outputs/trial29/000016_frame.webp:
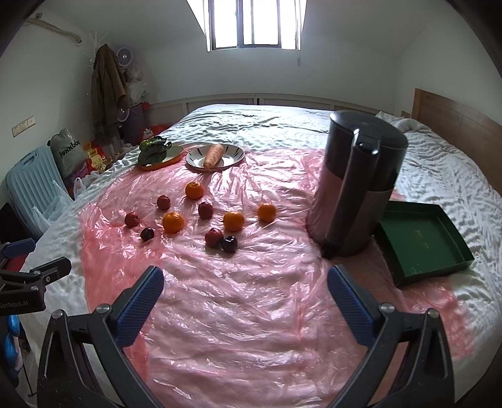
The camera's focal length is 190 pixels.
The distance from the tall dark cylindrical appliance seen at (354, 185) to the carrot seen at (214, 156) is 45.2 cm.
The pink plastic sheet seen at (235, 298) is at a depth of 24.1 cm.
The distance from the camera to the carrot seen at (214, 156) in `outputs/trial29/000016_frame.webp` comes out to 55.8 cm.
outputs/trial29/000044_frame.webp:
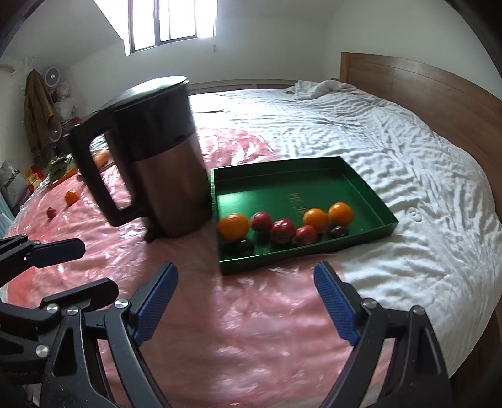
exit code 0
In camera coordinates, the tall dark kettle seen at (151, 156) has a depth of 21.1 cm.
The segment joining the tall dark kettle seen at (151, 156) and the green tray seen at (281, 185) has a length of 25.7 cm.
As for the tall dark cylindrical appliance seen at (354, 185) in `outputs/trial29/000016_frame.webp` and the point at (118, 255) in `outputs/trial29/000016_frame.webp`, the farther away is the point at (118, 255) in `outputs/trial29/000016_frame.webp`.
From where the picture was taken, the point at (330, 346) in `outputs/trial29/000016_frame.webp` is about 17.5 cm away.
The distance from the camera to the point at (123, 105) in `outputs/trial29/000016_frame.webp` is 139.3 cm.
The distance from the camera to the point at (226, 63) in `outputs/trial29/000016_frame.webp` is 157.7 cm.
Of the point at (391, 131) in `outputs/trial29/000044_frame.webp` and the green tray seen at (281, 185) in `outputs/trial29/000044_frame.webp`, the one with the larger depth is the point at (391, 131) in `outputs/trial29/000044_frame.webp`.
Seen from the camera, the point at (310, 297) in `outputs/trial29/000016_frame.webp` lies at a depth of 23.9 cm.
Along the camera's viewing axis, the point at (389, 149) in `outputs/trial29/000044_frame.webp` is 51.4 cm out.
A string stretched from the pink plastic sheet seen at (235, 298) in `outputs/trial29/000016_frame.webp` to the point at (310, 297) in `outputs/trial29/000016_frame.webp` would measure 10.3 cm.
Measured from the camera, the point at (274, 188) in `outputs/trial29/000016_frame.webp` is 45.8 cm away.
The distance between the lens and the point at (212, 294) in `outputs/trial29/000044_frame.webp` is 20.7 cm.
